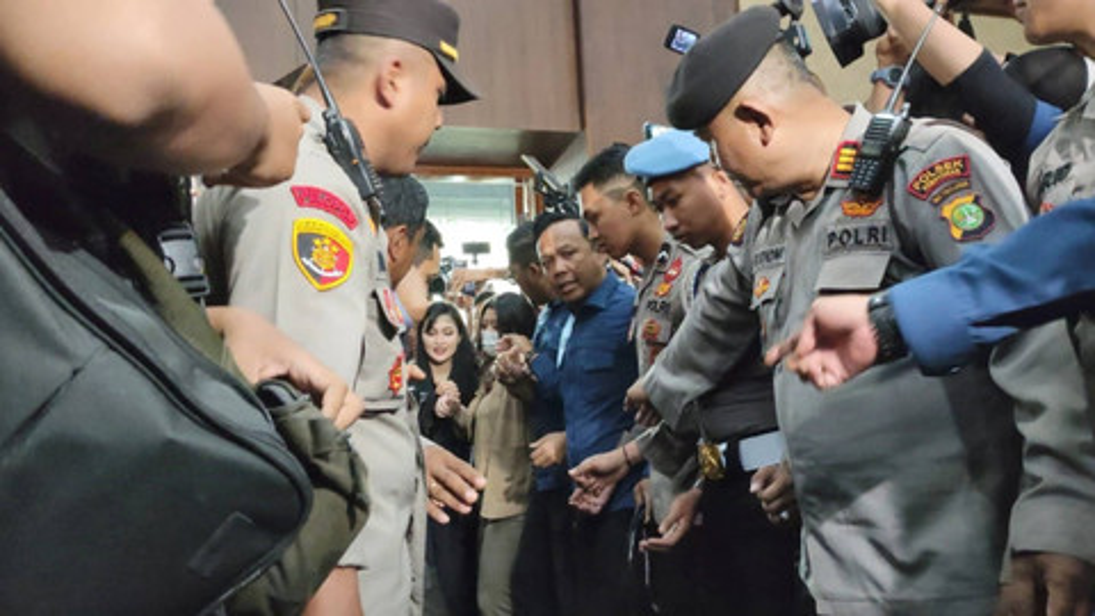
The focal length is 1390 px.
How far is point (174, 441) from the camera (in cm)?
120.1
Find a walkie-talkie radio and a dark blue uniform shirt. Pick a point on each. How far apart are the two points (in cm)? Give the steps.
Walkie-talkie radio: at (879, 151), depth ≈ 189.8 cm
Dark blue uniform shirt: at (598, 379), depth ≈ 321.9 cm
Gap in the image plane ≈ 50.8 cm
Depth gap = 321.9 - 189.8 = 132.1 cm
Distance = √(gap in the image plane² + depth gap²) = √(50.8² + 132.1²) = 141.5 cm
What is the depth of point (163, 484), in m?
1.20
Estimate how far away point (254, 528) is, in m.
1.23
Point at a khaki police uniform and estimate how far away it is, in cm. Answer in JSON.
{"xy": [660, 329], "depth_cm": 287.7}
